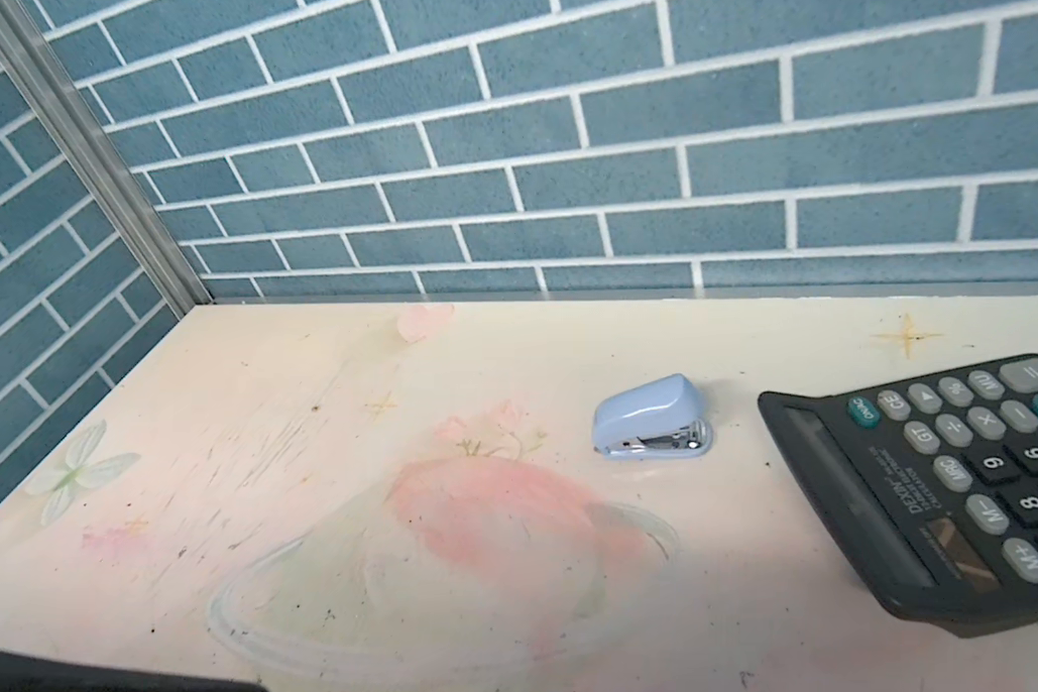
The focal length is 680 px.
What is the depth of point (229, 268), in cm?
73.3
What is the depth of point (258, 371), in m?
0.580
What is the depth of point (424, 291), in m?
0.636
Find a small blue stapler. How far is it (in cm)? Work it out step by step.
Location: (648, 424)
Opposite edges: (593, 419), (705, 415)
Size in the image = sqrt((705 - 593)^2 + (419 - 415)^2) = 112 px
Actual size ≈ 5.8 cm
Depth = focal length * actual size / size in the image = 680 * 5.8 / 112 = 35.2 cm
